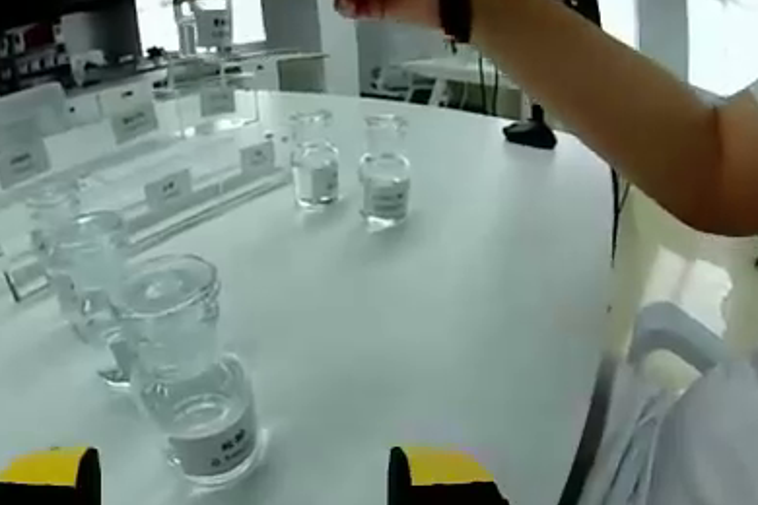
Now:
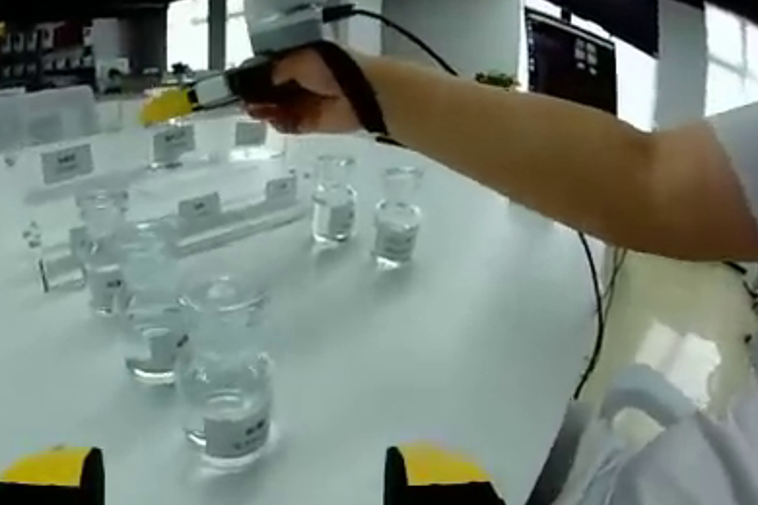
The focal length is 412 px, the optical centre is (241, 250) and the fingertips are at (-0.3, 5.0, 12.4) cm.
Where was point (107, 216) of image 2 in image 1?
[59, 214]
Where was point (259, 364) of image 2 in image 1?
[229, 365]
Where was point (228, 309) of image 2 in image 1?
[170, 311]
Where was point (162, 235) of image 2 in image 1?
[107, 228]
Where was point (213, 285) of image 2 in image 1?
[152, 283]
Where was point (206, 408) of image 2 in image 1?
[174, 426]
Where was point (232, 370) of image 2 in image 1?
[200, 375]
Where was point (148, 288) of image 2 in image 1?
[102, 289]
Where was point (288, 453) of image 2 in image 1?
[280, 459]
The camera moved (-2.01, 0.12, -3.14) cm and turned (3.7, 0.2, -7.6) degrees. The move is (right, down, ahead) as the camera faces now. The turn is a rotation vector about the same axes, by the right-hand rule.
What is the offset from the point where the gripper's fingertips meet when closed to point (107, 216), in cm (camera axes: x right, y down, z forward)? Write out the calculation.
In image 1: (59, 214)
Lens distortion: too large to triangulate
Depth by eye ≈ 27.6 cm
Right of the camera ≈ -9.4 cm
Down from the camera ≈ -2.4 cm
From the fingertips = (right, down, depth) - fingertips = (-9.4, -2.4, 27.6) - (-0.3, 5.0, 12.4) = (-9.1, -7.4, 15.2) cm
Between the fingers? no
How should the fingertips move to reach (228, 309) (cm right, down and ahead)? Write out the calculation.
In image 1: (170, 311)
Lens distortion: small
Corrected for the turn = (170, 311) rotated by (-3.7, -0.2, 7.6) degrees = (158, 328)
Disparity in x = 158 - 228 = -70 px
Pixels from centre = 158 - 241 = -83 px
Depth = (focal length * move right - pixels from centre * move ahead) / disparity = (412 * (-2.01) - (-83) * (-3.14)) / (-70) = (-828.12 - 260.62) / (-70) = -1088.74 / (-70) = 15.6 cm
Right of the camera = (x - centre x) * depth / focal length = (228 - 241) * 15.6 / 412 = -0.5 cm
Down from the camera = (y - centre y) * depth / focal length = (309 - 250) * 15.6 / 412 = 2.2 cm
From the fingertips = (right, down, depth) - fingertips = (-0.5, 2.2, 15.6) - (-0.3, 5.0, 12.4) = (-0.2, -2.8, 3.2) cm
Between the fingers? no
